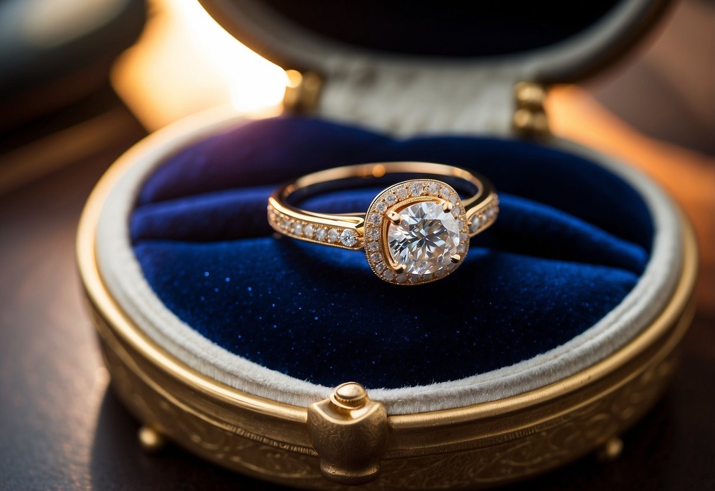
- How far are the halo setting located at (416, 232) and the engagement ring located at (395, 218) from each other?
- Approx. 0.2 centimetres.
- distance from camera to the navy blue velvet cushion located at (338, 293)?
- Approx. 9.2 centimetres.
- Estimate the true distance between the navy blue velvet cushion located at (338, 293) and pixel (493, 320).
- Approx. 1.4 centimetres.
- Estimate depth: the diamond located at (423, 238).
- Approx. 9.0 centimetres.
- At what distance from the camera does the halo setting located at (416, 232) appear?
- Approx. 9.0 centimetres.
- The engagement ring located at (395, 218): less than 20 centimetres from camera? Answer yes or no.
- Yes.
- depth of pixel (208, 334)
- Approx. 8.9 centimetres.
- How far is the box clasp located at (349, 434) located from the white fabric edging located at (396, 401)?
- Approx. 0.5 centimetres.
